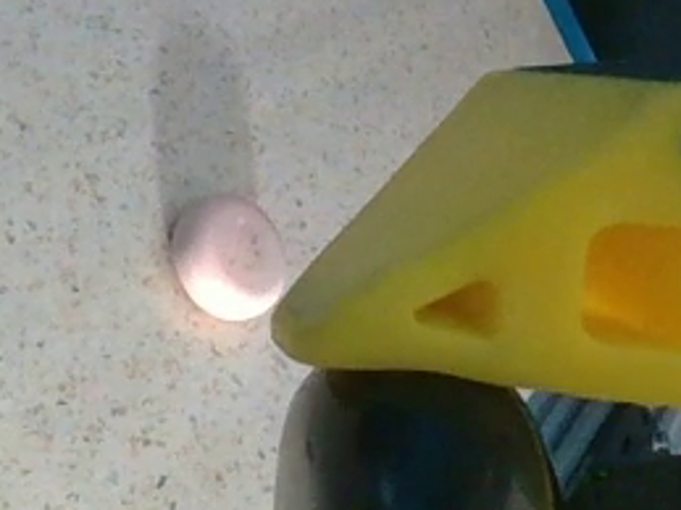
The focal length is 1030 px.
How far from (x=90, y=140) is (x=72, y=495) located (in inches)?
5.10

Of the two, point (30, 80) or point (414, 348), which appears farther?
point (30, 80)

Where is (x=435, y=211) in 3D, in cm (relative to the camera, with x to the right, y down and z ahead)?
(0.8, -0.4, 8.5)

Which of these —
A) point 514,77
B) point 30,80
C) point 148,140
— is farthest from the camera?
point 148,140

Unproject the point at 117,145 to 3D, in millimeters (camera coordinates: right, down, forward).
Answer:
(-83, -40, 391)

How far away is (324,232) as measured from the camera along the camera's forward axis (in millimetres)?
462

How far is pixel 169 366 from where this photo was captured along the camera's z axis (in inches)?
14.76

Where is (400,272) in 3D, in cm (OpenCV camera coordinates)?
(0.5, 0.1, 8.0)

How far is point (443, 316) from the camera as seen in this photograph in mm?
81

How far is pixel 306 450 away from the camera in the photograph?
0.268 feet

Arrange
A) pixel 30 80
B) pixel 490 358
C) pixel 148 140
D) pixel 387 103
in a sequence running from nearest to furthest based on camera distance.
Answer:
pixel 490 358, pixel 30 80, pixel 148 140, pixel 387 103

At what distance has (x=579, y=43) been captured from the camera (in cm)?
75.8

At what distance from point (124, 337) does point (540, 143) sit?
0.298m

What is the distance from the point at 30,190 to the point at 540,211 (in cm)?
30.5

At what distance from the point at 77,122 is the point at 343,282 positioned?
0.316m

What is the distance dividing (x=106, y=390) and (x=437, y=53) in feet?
1.023

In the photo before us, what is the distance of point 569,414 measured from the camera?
57.7 centimetres

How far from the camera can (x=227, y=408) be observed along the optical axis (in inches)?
15.26

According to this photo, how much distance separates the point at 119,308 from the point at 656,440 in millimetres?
376

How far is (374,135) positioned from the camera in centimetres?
51.3

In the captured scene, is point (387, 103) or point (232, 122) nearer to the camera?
point (232, 122)

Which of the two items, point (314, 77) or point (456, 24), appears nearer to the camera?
point (314, 77)

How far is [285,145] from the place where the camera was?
461mm
